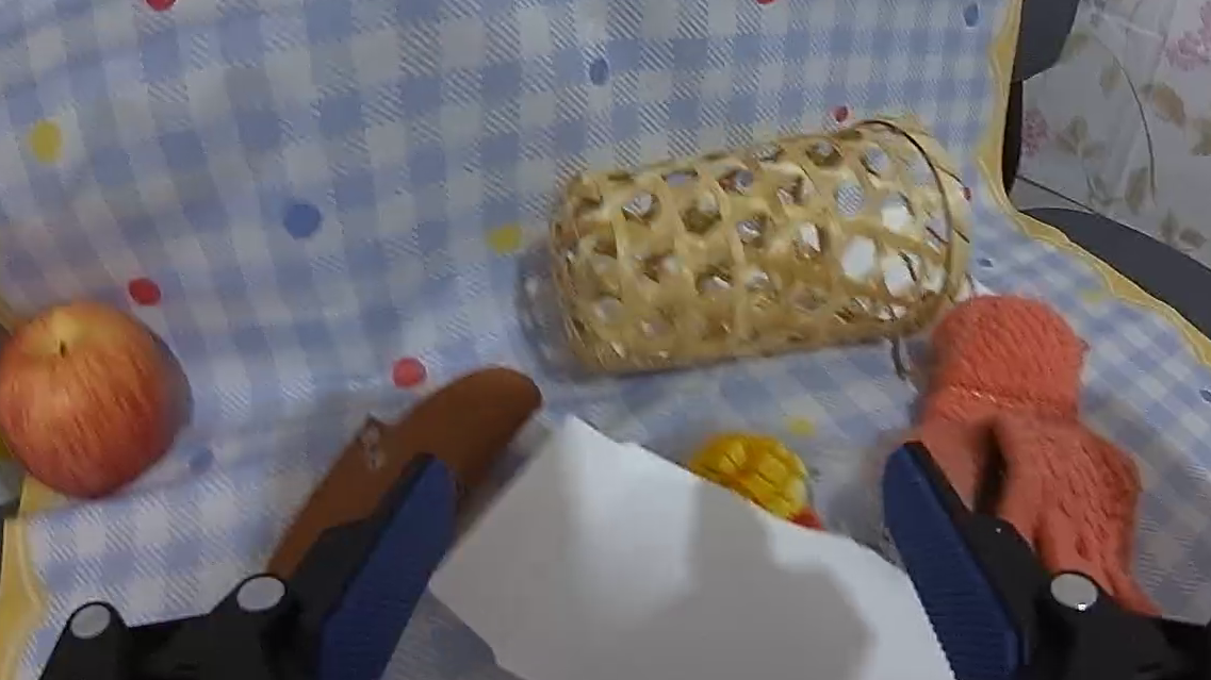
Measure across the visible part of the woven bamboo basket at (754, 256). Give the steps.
Actual size ≈ 7.6 cm
Opposite edges: (736, 147), (774, 354)
Size in pixels = √((774 - 736)² + (354 - 147)²) = 210 px
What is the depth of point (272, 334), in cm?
23.6
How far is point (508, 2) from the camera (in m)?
0.217
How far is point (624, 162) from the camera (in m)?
0.289
